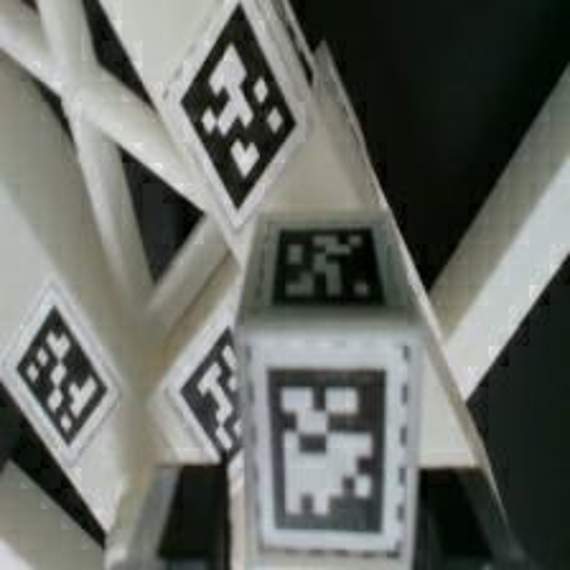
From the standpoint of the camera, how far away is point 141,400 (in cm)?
13.3

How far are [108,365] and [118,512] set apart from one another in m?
0.027

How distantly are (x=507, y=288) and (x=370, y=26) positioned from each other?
8.8cm

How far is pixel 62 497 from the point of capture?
0.261 m

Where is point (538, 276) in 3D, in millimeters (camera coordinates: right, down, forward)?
(105, -1, 170)

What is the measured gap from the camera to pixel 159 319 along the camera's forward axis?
136mm

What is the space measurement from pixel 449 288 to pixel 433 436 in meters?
0.078

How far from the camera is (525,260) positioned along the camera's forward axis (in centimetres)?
16.9

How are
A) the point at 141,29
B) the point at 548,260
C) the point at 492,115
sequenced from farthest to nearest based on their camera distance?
the point at 492,115
the point at 548,260
the point at 141,29

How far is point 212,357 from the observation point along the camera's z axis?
126 millimetres

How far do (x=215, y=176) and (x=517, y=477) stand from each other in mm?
220

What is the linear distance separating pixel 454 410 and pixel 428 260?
3.47 inches

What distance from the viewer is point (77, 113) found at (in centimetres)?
11.8

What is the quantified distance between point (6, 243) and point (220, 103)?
73 mm

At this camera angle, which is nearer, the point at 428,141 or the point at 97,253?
the point at 97,253

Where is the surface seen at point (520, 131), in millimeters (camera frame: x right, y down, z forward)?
(109, -40, 190)

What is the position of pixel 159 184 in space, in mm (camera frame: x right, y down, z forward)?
(-67, -28, 207)

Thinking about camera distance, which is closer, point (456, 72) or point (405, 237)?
point (456, 72)

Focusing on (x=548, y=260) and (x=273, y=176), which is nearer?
(x=273, y=176)

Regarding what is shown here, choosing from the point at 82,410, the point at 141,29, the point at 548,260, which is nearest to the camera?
the point at 141,29

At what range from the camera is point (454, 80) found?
0.186 meters

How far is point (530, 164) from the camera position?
0.174 meters

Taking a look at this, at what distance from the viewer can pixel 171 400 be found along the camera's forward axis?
130 mm
